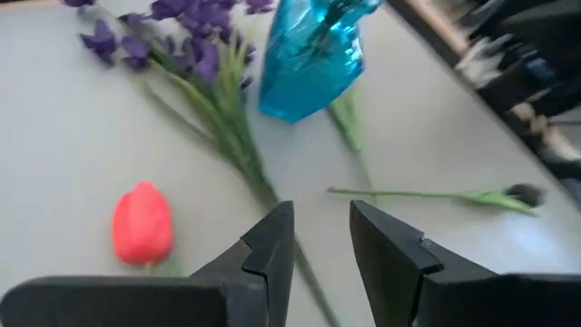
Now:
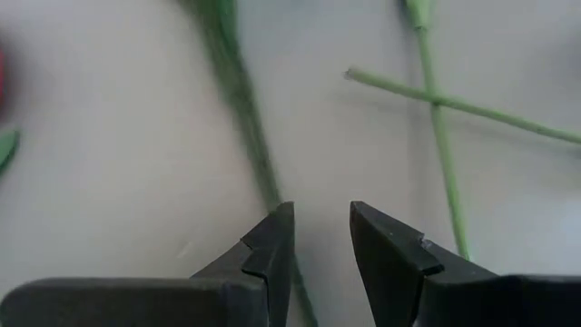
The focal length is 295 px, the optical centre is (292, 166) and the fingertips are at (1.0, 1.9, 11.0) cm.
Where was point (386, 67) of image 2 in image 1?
[343, 180]
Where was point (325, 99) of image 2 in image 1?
[315, 202]
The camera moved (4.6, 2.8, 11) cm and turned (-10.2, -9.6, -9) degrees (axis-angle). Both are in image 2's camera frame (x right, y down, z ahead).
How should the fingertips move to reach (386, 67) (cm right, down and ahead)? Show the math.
Same point in image 1: (343, 180)
Lens distortion: small
With the camera's turn undone = (343, 180) rotated by (10.2, 9.6, 9) degrees = (397, 139)
Disparity in y = 139 - 67 = 72 px
Pixels from centre = 139 - 166 = -27 px
Depth = (focal length × move down - pixels from centre × move ahead) / disparity = (295 × 2.8 - (-27) × 11) / 72 = (826 - (-297)) / 72 = 1123 / 72 = 15.6 cm
Right of the camera = (x - centre x) × depth / focal length = (386 - 292) × 15.6 / 295 = 5.0 cm
Down from the camera = (y - centre y) × depth / focal length = (67 - 166) × 15.6 / 295 = -5.2 cm
Offset = (right, down, depth) - fingertips = (5.0, -5.2, 15.6) - (1.0, 1.9, 11.0) = (4.0, -7.1, 4.6) cm
If I closed now, would that point be between the fingertips? no
